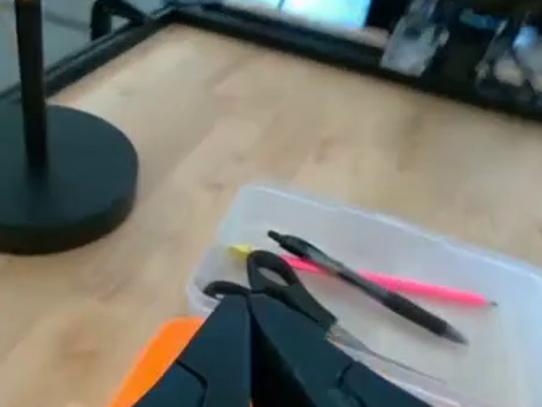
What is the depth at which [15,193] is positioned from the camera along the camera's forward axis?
13.11 inches

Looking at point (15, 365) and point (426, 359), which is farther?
point (426, 359)

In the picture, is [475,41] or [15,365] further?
[475,41]

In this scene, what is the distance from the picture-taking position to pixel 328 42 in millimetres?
677

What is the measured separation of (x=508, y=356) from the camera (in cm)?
34.6

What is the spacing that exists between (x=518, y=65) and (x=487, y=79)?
46 millimetres

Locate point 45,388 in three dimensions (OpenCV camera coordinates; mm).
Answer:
(-121, 100, 264)

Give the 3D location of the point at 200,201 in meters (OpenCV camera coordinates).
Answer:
(-0.056, -0.002, 0.412)

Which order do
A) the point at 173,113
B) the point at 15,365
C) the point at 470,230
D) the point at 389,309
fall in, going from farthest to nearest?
the point at 173,113 > the point at 470,230 > the point at 389,309 > the point at 15,365

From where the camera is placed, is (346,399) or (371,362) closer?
(346,399)

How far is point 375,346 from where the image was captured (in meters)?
0.328

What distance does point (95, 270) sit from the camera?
0.334m

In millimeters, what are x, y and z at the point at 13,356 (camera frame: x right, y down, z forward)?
(-144, 86, 273)

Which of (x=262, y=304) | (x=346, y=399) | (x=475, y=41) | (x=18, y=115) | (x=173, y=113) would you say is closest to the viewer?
(x=346, y=399)

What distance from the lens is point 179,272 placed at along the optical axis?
34.8 centimetres

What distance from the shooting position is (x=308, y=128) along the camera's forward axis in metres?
0.534

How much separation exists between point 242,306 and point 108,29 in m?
0.602

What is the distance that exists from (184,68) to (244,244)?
302 mm

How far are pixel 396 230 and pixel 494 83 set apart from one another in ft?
1.180

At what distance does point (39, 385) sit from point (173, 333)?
3.10 inches

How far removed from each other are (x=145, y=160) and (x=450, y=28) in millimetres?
396

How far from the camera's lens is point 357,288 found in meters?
0.359

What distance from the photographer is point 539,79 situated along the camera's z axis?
674mm
